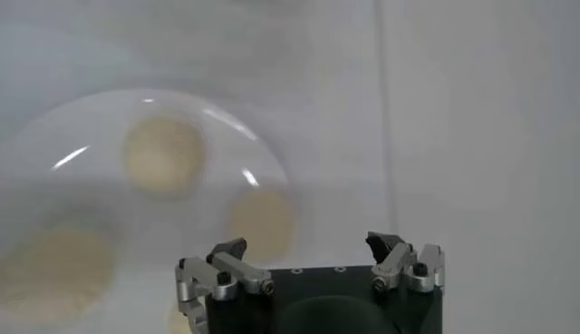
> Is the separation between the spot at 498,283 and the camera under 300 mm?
No
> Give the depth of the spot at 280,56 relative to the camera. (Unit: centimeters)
About 44.5 cm
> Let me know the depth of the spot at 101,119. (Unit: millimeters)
About 301 mm
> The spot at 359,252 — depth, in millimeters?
About 464 mm
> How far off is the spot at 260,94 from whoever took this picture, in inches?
About 16.5 in
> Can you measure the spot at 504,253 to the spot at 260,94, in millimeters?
About 639 mm
